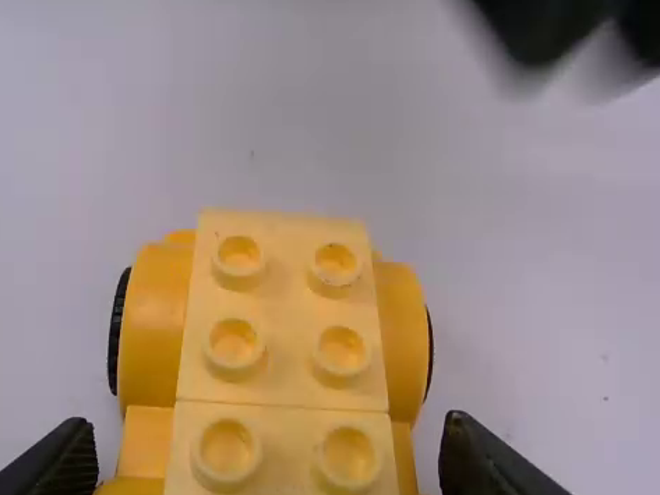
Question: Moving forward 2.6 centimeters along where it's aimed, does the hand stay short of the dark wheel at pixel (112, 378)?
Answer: No.

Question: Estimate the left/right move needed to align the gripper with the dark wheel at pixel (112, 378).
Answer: 3.0 centimeters left.

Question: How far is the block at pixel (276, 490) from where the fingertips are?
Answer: 2.2 centimeters.

